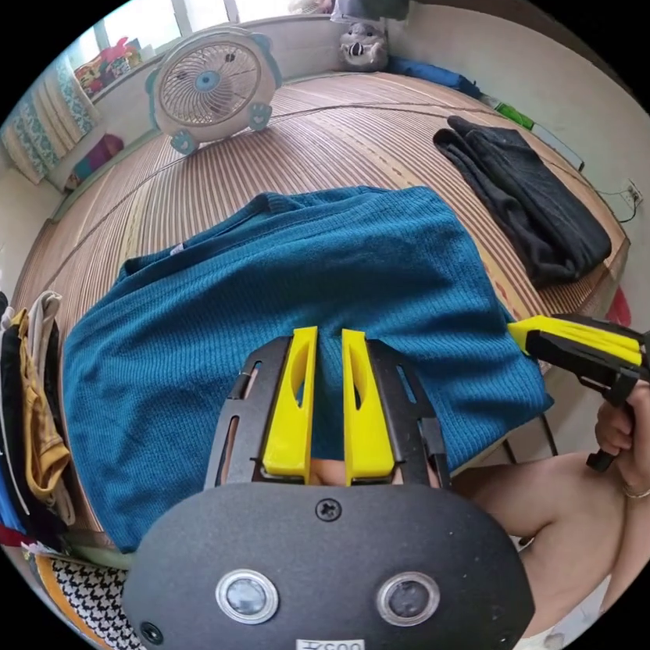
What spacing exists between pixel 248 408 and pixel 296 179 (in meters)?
0.332

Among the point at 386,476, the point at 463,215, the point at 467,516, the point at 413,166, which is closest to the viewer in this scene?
the point at 467,516

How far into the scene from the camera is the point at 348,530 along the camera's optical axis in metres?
0.038

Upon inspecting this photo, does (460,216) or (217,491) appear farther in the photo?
(460,216)

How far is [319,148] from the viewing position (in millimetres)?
327

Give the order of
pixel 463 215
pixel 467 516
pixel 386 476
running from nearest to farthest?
1. pixel 467 516
2. pixel 386 476
3. pixel 463 215

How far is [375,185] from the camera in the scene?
275mm

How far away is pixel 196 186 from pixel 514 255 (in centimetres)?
51.8

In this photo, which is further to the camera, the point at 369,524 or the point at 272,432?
the point at 272,432

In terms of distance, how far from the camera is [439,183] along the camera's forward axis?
0.897 ft

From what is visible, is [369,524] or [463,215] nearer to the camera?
[369,524]

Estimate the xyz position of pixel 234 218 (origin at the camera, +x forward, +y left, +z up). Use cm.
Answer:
(25.6, 11.6, 13.9)

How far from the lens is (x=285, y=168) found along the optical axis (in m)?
0.309

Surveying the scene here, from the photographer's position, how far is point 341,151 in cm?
31.5

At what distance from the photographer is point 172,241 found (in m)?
0.267

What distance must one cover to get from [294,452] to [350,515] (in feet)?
0.093

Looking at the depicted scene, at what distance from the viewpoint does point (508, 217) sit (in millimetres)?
222

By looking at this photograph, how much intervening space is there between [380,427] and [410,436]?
0.011 metres

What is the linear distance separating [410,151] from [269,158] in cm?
25.1

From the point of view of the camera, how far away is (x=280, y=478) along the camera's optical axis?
0.059 meters

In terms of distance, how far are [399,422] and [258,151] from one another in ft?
1.622

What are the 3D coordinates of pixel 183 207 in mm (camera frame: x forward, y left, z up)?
(298, 237, 200)

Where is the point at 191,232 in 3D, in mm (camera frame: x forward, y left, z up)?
(269, 191, 135)
